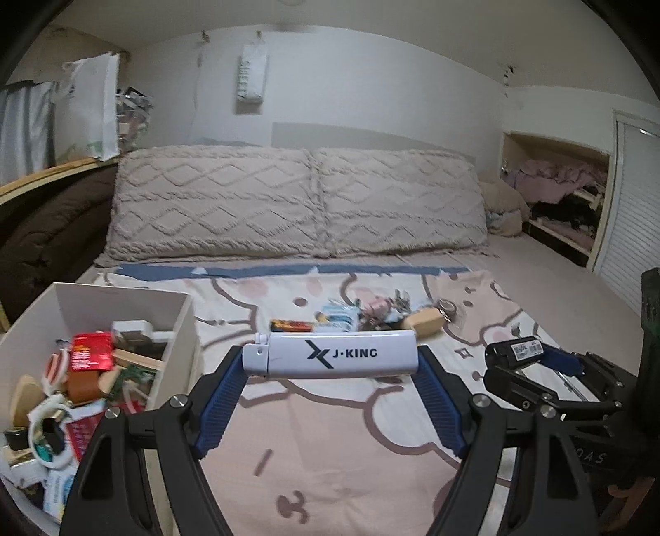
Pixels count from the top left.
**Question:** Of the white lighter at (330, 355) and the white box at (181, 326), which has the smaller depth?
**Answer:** the white lighter

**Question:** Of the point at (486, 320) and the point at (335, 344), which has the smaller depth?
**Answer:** the point at (335, 344)

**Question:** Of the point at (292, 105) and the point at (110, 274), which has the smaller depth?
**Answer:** the point at (110, 274)

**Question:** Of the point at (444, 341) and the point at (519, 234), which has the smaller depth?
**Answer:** the point at (444, 341)

